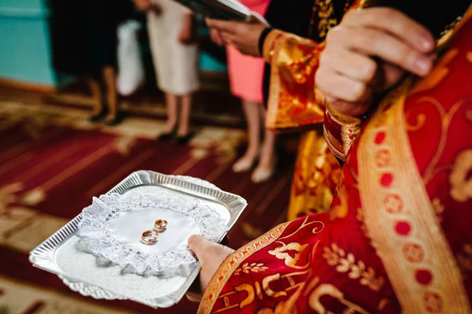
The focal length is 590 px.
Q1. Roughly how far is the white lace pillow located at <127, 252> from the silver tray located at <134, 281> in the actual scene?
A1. Looks like 56 millimetres.

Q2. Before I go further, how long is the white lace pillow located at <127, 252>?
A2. It measures roughly 232 millimetres.

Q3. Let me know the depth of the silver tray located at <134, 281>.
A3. I'd say 842 millimetres.

